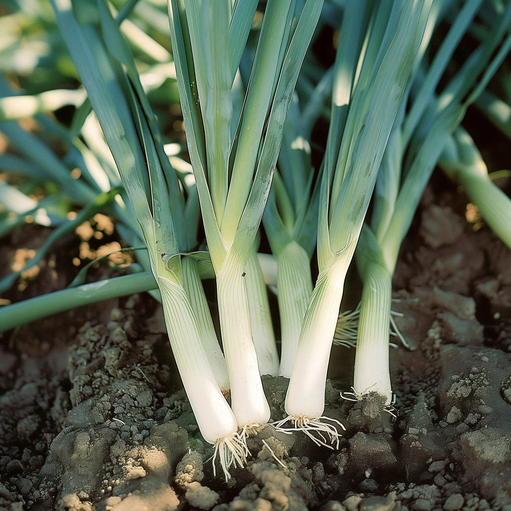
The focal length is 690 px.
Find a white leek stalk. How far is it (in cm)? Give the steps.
Pixel: (200, 377)
Edges: (162, 276), (230, 475)
Span in the image = √((230 - 162)² + (475 - 276)²) = 210 px
Actual span ≈ 16.4 cm
Distance from the camera = focal length × actual span / span in the image = 690 × 16.4 / 210 = 53.9 cm
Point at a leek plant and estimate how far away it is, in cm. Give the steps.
Pixel: (293, 233)
Edges: (289, 376), (295, 96)
Span in the image = √((295 - 289)² + (376 - 96)²) = 280 px
Actual span ≈ 25.5 cm
Distance from the camera = focal length × actual span / span in the image = 690 × 25.5 / 280 = 62.8 cm
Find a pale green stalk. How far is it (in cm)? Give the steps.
Pixel: (260, 316)
Edges: (253, 245), (269, 373)
Span in the image = √((269 - 253)² + (373 - 245)²) = 129 px
Actual span ≈ 11.1 cm
Distance from the camera = focal length × actual span / span in the image = 690 × 11.1 / 129 = 59.4 cm
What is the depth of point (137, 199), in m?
0.559
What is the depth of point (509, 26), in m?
0.669
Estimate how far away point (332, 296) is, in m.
0.553
